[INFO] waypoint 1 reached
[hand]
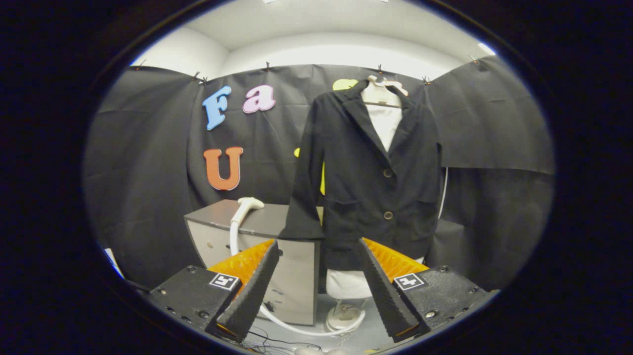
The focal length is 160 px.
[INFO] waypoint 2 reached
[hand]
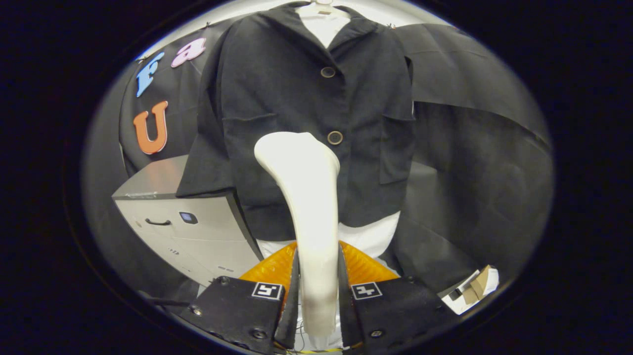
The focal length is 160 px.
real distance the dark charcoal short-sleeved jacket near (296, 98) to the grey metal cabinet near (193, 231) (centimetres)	37.9
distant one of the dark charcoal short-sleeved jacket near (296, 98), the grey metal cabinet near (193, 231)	grey metal cabinet
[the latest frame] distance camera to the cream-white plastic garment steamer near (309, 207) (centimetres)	12.2
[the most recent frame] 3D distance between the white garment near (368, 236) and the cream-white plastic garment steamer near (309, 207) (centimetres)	26.7
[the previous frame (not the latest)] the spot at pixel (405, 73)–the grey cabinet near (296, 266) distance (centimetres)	150.3
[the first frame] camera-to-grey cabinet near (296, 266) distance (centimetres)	41.3
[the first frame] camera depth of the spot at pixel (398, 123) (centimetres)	38.4
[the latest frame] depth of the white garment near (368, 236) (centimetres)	32.7
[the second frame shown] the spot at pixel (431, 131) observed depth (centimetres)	64.6
